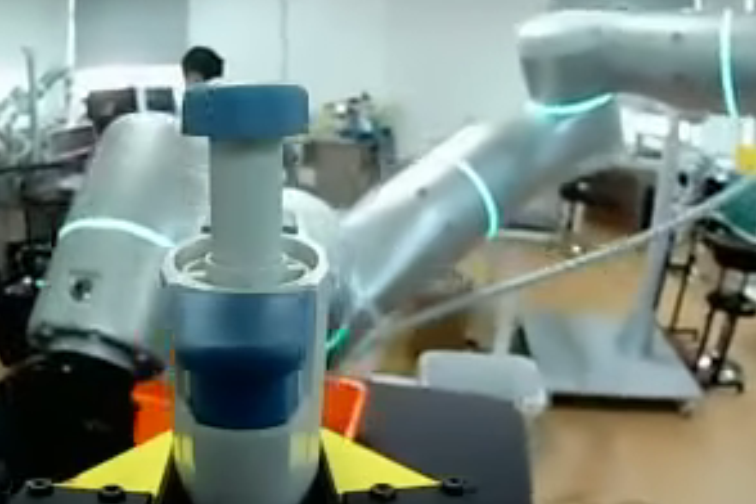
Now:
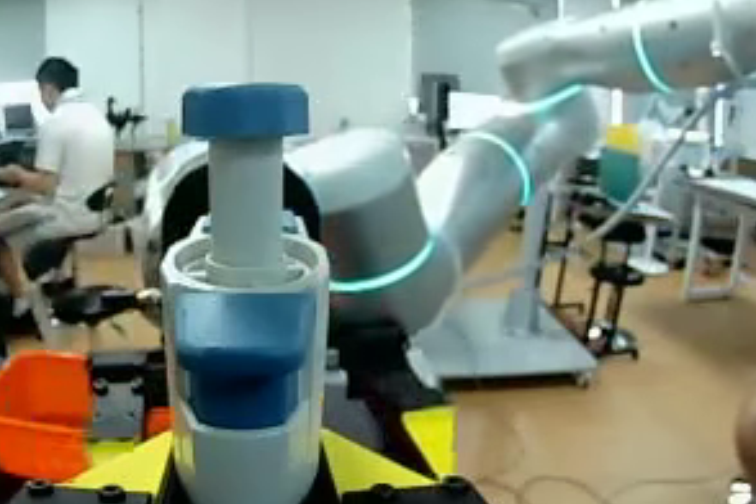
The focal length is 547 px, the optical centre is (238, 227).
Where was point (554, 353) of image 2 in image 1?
[662, 378]
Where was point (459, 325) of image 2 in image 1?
[573, 340]
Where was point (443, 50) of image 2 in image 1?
hidden
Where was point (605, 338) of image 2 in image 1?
[714, 368]
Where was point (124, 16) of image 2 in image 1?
[267, 6]
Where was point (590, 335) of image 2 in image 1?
[699, 364]
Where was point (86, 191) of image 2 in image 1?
hidden
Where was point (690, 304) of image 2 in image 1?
out of view
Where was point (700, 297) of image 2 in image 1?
out of view
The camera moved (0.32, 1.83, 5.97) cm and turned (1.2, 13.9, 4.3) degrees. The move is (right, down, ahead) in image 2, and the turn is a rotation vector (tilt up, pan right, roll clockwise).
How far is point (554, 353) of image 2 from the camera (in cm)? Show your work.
In image 1: (662, 378)
Lens distortion: too large to triangulate
Estimated depth ≈ 202.2 cm
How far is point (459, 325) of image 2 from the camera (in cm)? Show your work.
In image 1: (573, 340)
Lens distortion: too large to triangulate
Estimated depth ≈ 238.2 cm
